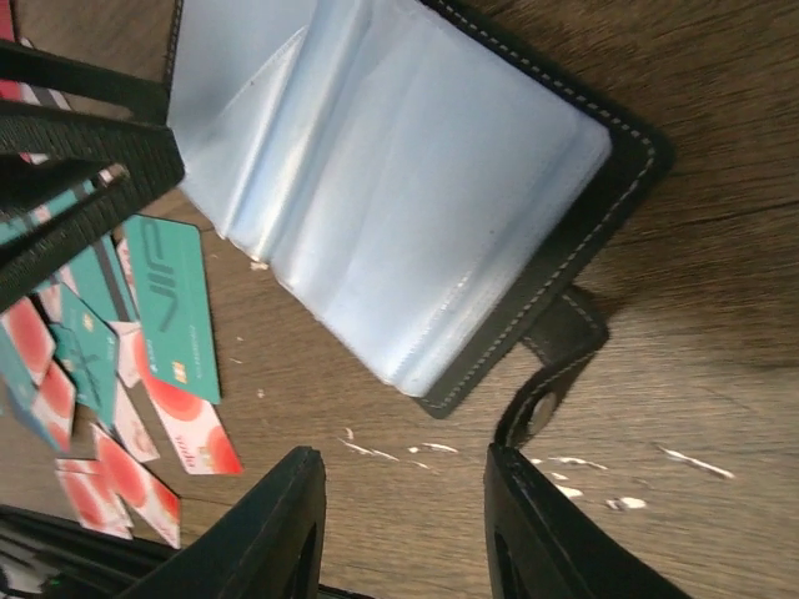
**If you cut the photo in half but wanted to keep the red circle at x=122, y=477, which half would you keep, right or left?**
left

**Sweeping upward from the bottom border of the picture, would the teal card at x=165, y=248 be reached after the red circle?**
yes

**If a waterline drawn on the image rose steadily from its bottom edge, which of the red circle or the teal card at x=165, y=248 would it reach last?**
the teal card

